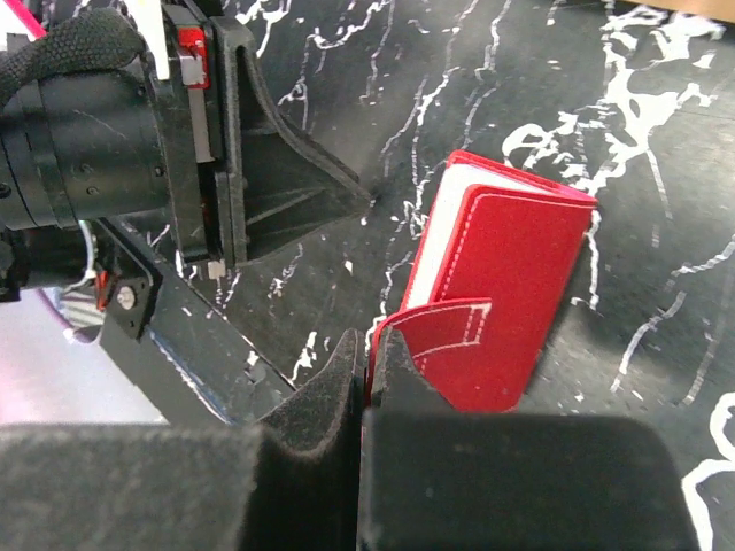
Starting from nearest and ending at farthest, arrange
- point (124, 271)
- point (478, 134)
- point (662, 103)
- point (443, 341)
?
point (443, 341) < point (662, 103) < point (478, 134) < point (124, 271)

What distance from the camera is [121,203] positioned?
0.635 feet

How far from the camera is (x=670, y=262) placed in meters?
0.202

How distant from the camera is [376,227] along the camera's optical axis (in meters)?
0.288

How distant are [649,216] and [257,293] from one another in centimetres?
24.8

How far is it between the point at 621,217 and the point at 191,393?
342mm

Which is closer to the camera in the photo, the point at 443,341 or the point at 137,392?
the point at 443,341

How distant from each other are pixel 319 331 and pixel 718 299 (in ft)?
0.712

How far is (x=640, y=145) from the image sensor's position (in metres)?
0.205

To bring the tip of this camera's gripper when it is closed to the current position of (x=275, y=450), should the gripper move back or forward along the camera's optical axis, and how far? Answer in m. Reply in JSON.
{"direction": "back", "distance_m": 0.108}

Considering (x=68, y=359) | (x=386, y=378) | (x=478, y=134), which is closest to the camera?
(x=386, y=378)

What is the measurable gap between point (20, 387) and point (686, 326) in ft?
2.234

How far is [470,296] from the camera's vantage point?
17.8 cm

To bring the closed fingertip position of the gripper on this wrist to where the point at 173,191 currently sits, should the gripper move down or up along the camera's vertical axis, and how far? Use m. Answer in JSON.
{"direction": "up", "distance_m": 0.050}

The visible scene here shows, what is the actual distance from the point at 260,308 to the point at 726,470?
0.915 feet

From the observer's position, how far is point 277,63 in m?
0.320

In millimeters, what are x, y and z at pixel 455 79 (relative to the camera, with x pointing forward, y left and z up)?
(251, -45, 99)

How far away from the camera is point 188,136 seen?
178 mm

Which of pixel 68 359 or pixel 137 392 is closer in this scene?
pixel 137 392

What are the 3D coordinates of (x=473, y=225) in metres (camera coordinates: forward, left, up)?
(0.167, -0.036, 0.017)

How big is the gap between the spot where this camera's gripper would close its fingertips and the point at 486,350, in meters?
0.068

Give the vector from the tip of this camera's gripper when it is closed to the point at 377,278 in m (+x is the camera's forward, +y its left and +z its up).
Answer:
(0.142, -0.004, 0.017)

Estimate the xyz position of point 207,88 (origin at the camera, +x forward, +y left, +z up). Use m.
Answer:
(0.179, 0.056, 0.065)

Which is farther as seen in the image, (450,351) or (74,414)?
(74,414)

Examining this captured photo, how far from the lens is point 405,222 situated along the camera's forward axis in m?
0.276

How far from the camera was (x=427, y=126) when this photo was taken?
262mm

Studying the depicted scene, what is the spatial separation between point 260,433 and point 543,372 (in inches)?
8.79
